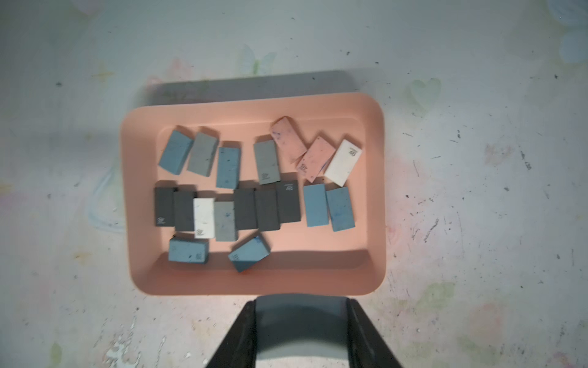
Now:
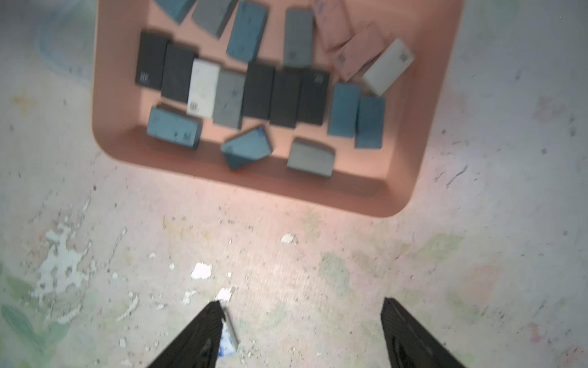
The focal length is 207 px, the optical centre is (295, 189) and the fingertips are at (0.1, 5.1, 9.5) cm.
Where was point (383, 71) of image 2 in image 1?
[340, 167]
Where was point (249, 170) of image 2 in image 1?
[254, 268]
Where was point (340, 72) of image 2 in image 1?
[305, 177]
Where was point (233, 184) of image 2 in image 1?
[241, 284]
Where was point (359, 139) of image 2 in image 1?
[334, 223]
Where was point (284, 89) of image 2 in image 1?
[264, 202]
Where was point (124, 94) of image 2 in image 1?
[149, 236]
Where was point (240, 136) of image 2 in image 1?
[243, 244]
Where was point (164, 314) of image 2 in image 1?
out of view
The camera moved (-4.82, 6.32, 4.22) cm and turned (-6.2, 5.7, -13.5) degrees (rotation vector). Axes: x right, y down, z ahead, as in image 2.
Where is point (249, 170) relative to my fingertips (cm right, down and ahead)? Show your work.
Same point in image 1: (254, 268)
Lens distortion: small, but non-square pixels can throw off triangulation
Depth ≈ 21.5 cm
Right of the camera = (x − centre x) × depth / focal length = (249 − 295) × 21.5 / 207 = -4.8 cm
Down from the camera = (y − centre y) × depth / focal length = (170 − 189) × 21.5 / 207 = -2.0 cm
Offset = (right, down, depth) − fingertips = (-4.8, -2.0, 21.5) − (0.1, 5.1, 9.5) = (-4.9, -7.1, 12.0) cm
Between the fingers? no
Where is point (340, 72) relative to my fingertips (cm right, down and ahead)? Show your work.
Same point in image 1: (305, 177)
Lens distortion: small, but non-square pixels can throw off triangulation
Depth ≈ 19.2 cm
Right of the camera ≈ 4.1 cm
Down from the camera ≈ -10.1 cm
Offset = (right, down, depth) − fingertips = (4.1, -10.1, 19.2) − (0.1, 5.1, 9.5) = (4.0, -15.2, 9.7) cm
Between the fingers? no
